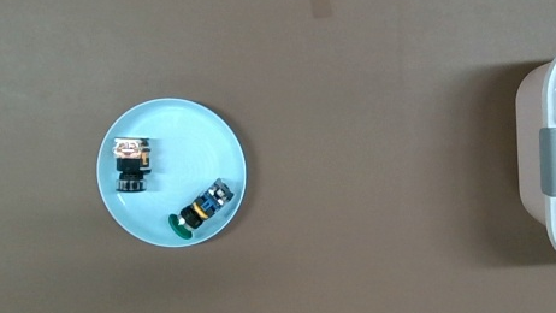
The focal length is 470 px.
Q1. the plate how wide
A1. Maybe 18.5 centimetres.

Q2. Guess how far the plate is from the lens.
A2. Depth: 58.4 centimetres.

